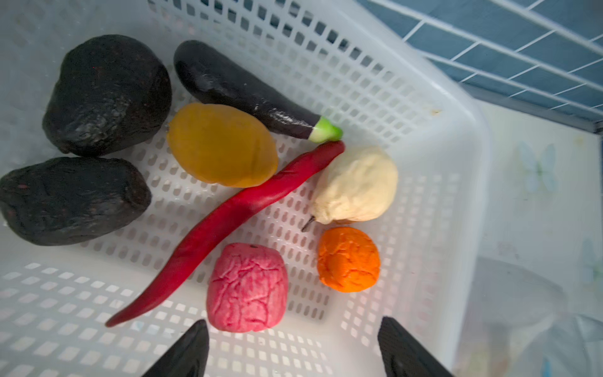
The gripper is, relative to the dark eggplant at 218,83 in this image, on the right.
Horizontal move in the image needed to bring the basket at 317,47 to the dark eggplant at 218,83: left.
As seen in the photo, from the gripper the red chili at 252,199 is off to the left.
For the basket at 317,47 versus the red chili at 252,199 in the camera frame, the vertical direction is up.
